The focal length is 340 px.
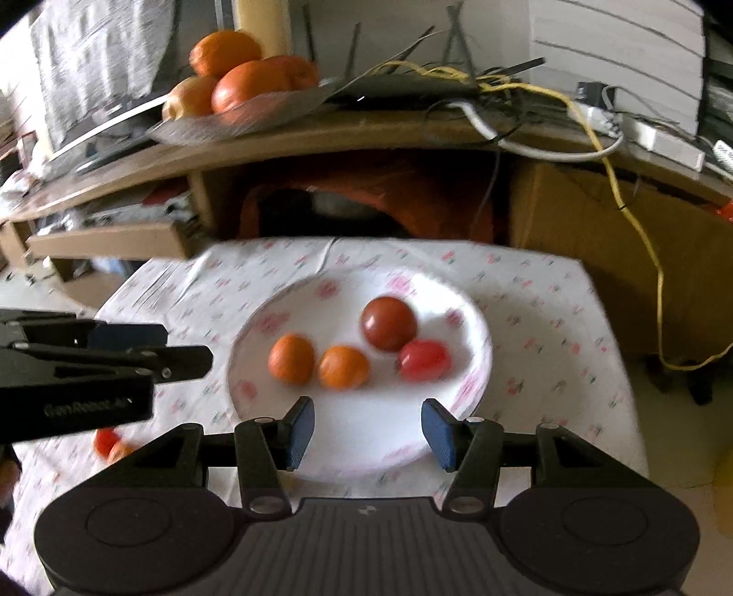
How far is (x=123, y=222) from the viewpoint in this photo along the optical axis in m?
0.423

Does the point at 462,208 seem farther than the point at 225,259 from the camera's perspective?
Yes

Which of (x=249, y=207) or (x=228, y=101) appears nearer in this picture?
(x=228, y=101)

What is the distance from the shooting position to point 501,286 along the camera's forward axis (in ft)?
0.997

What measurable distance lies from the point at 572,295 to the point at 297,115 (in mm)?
349

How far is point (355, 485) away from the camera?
0.191 meters

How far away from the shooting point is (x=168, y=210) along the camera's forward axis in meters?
0.404

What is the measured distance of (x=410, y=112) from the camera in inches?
13.48

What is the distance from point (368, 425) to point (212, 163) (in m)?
0.332

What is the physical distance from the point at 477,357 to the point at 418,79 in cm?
42.7

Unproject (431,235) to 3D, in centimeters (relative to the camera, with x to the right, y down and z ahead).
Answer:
(7.7, -10.9, 41.8)

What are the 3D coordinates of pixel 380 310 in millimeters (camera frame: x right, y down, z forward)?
(7, -8, 240)

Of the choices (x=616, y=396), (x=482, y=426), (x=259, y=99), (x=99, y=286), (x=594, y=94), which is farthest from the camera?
(x=99, y=286)

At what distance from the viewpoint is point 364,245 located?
371 millimetres

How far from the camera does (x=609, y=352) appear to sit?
9.18 inches

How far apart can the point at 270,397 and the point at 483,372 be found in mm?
145

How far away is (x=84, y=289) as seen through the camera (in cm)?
64.6

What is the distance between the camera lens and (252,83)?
0.265 m

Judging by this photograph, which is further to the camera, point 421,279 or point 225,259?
point 225,259

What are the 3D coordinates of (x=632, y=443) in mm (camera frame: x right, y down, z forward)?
(183, 85, 174)

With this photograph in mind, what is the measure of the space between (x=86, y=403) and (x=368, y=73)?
22.37 inches

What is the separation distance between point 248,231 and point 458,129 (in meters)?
0.303

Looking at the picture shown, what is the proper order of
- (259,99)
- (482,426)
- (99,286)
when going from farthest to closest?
(99,286) > (259,99) > (482,426)
